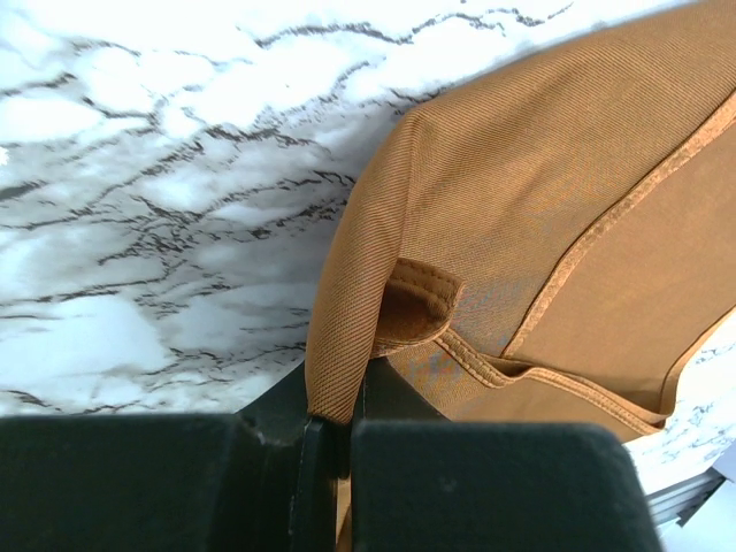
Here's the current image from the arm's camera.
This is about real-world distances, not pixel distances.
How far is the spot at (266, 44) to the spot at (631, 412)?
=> 0.281 metres
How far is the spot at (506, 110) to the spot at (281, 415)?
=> 0.101 metres
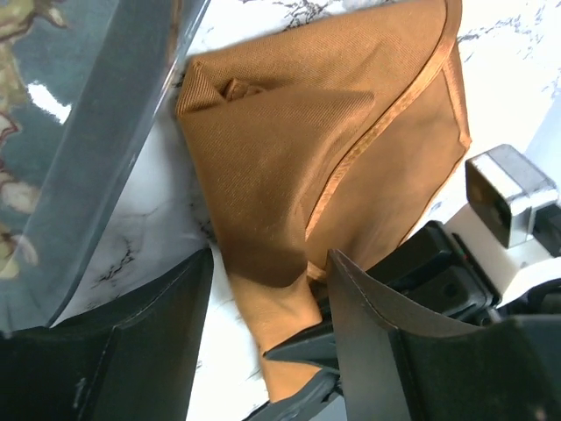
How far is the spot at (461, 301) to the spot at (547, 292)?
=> 0.092 metres
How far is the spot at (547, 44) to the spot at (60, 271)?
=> 0.441 metres
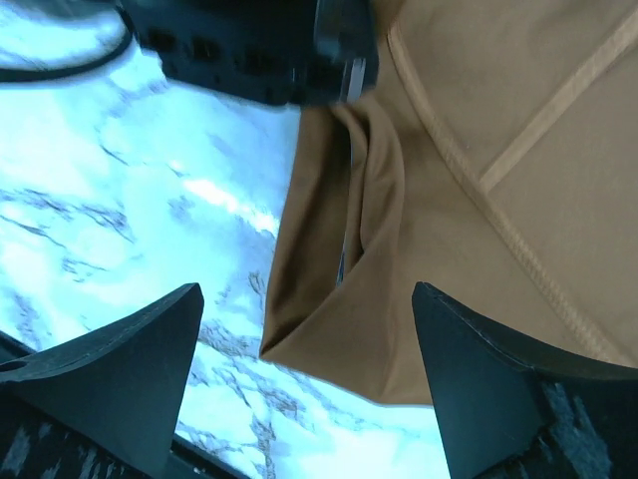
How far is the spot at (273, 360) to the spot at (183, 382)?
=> 0.084 metres
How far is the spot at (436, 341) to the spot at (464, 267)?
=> 0.095 metres
